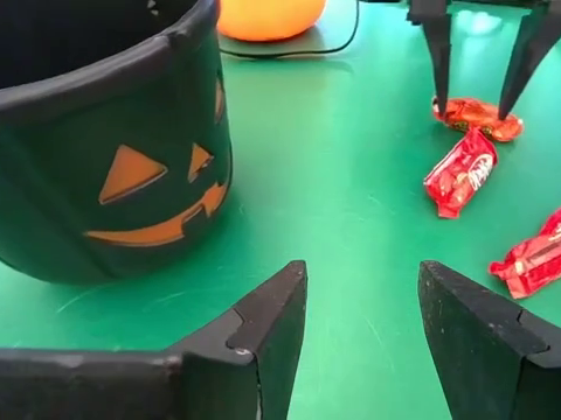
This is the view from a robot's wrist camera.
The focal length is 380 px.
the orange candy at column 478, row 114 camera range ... 297mm
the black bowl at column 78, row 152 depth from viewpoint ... 146mm
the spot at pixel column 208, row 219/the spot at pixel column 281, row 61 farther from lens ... The spot at pixel column 281, row 61
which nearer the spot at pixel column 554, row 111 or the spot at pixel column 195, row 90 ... The spot at pixel column 195, row 90
